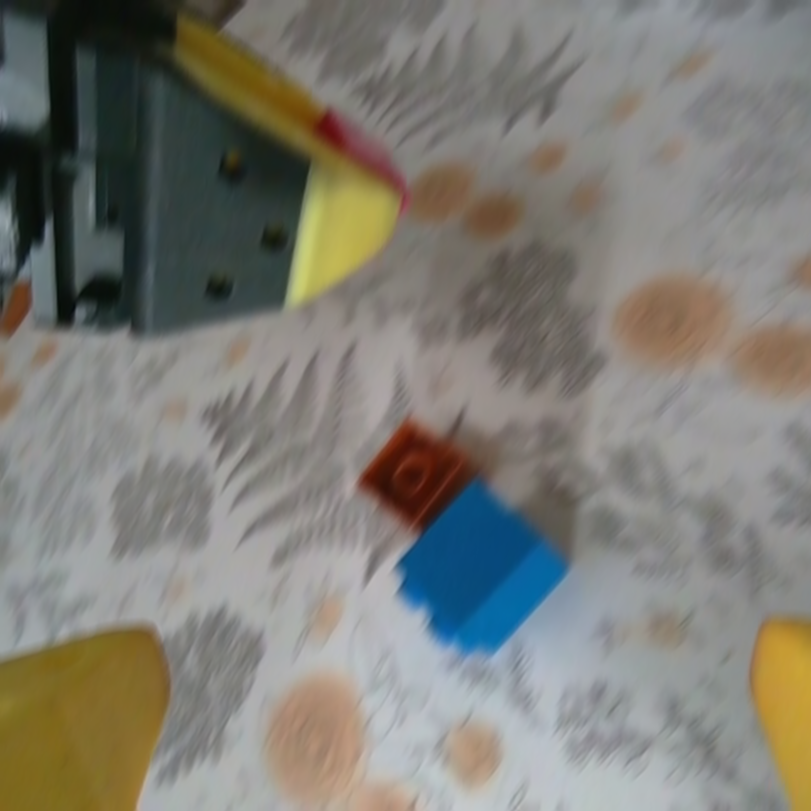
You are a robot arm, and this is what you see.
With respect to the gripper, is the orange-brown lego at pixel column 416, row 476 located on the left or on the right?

Left for the orange-brown lego at pixel column 416, row 476.

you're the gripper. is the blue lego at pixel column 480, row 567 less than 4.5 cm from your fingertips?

no

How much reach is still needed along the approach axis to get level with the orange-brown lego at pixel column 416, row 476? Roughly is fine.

Approximately 13 cm.

